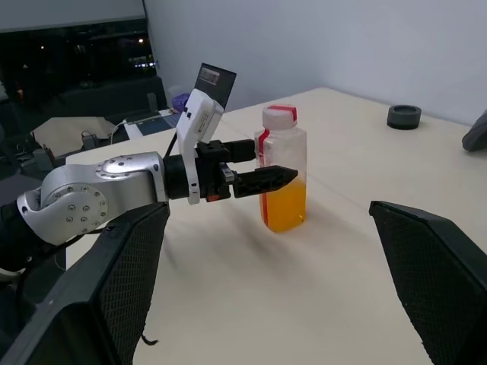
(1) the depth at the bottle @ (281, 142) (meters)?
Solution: 0.328 meters.
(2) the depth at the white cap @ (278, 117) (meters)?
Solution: 0.322 meters.
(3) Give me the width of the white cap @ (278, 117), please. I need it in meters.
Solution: 0.037 meters.
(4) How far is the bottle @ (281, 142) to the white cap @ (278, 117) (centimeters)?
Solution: 2.7 centimeters.
